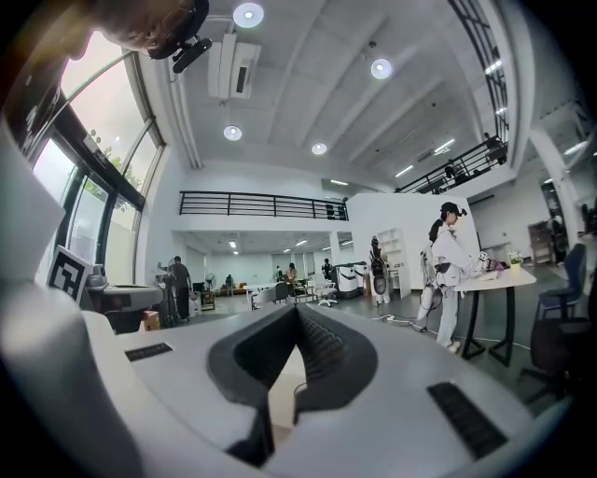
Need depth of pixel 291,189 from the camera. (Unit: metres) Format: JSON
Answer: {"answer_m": 5.17}
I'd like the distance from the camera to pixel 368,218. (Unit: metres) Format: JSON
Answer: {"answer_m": 4.48}
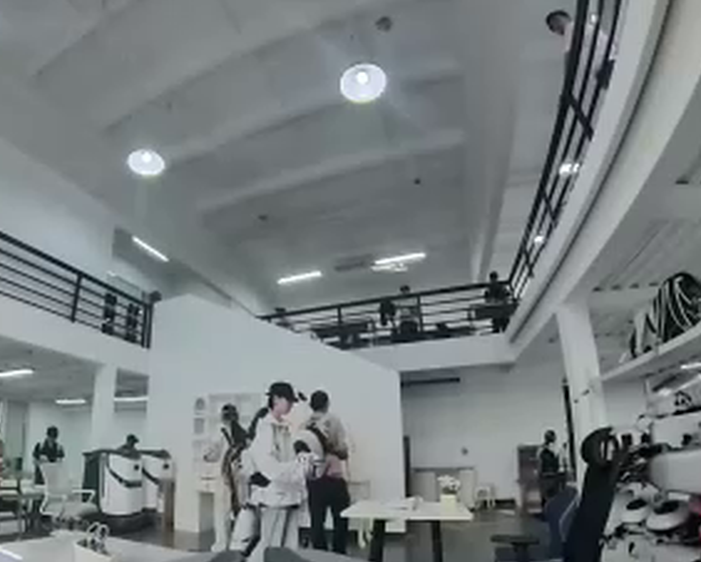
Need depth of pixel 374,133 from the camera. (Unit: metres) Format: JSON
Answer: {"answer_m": 6.18}
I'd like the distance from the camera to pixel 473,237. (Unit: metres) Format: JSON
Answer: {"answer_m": 7.99}
